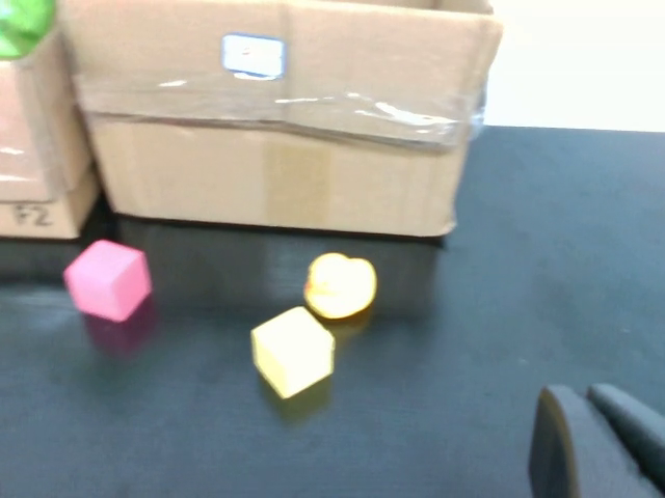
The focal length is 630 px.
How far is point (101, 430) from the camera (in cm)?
38.2
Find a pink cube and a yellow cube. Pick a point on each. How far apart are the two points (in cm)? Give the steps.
Pink cube: pixel (107, 280), depth ≈ 42.4 cm
Yellow cube: pixel (292, 344), depth ≈ 38.8 cm
Difference across the image ≈ 13.2 cm
Depth difference = 42.4 - 38.8 = 3.6 cm
Straight-line distance = √(difference across the image² + depth difference²) = √(13.2² + 3.6²) = 13.7 cm
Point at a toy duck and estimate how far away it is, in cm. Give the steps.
Location: (340, 287)
Edge pixels: (307, 280), (374, 295)
Size in pixels = √((374 - 307)² + (295 - 280)²) = 69 px
Physical size ≈ 5.1 cm
Distance from the camera = focal length · physical size / size in pixels = 630 · 5.1 / 69 = 46.6 cm
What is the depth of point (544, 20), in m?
0.622
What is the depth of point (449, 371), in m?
0.423
